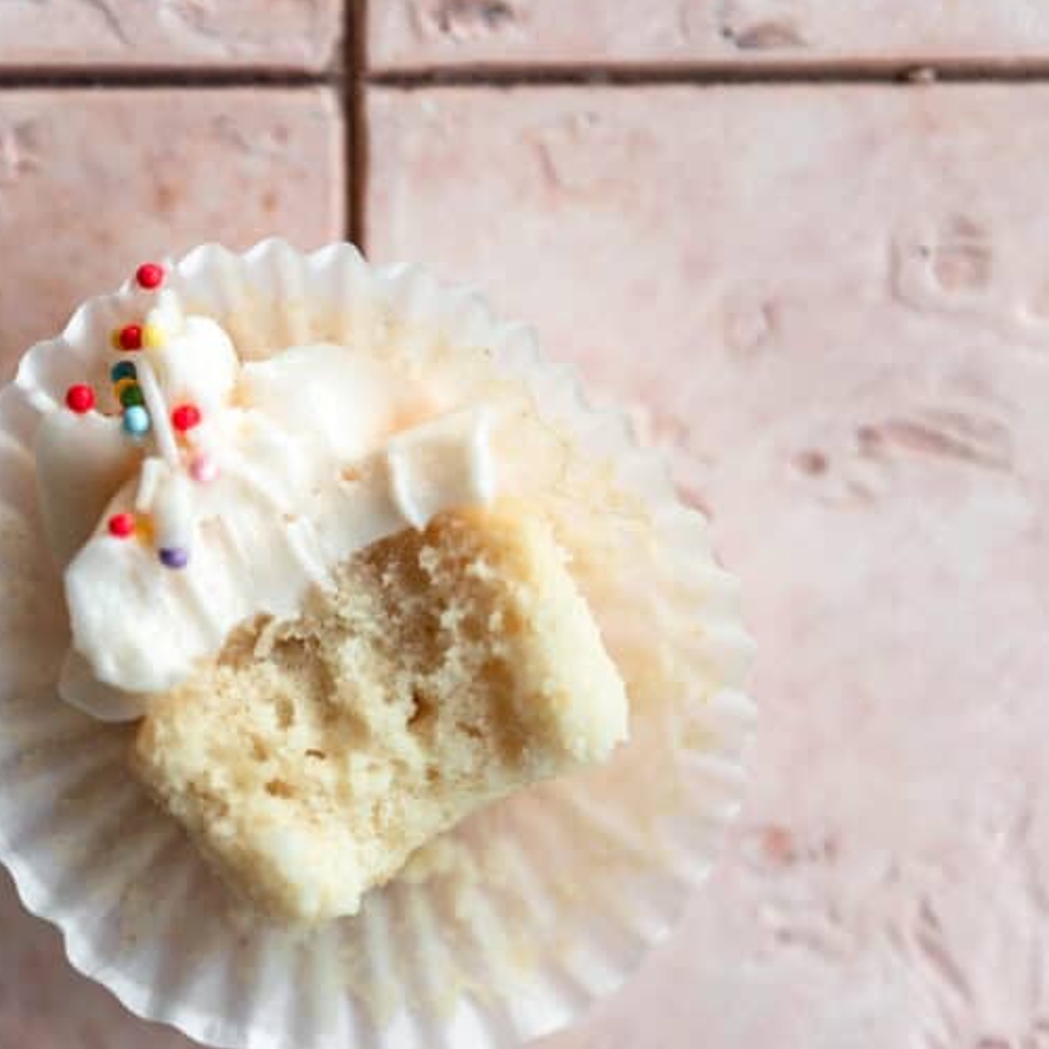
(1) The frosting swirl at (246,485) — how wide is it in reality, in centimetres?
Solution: Around 3.7 centimetres, I'd say.
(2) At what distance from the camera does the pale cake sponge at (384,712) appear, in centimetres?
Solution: About 22.2 centimetres from the camera.
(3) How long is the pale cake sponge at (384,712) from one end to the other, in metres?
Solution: Around 0.036 metres long.
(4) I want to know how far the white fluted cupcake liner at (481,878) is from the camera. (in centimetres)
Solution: 23.5 centimetres from the camera.
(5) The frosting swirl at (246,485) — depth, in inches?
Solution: The depth is 8.5 inches.
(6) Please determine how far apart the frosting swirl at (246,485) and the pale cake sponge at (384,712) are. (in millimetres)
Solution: approx 21 millimetres
